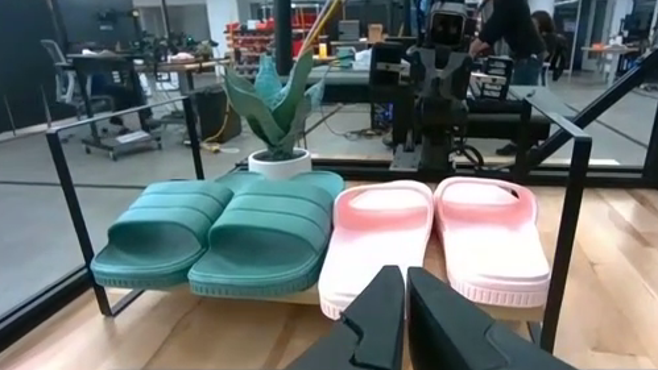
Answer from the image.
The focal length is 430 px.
Q1. Roughly how far is the point at (x=470, y=291) from the point at (x=380, y=321) in the actual scene?
A1. ~255 mm

Q2. camera to the point at (x=442, y=15) distance pls
A2. ~509 mm

Q3. what is distance of the point at (x=470, y=291) to the camera
A3. ~302 mm

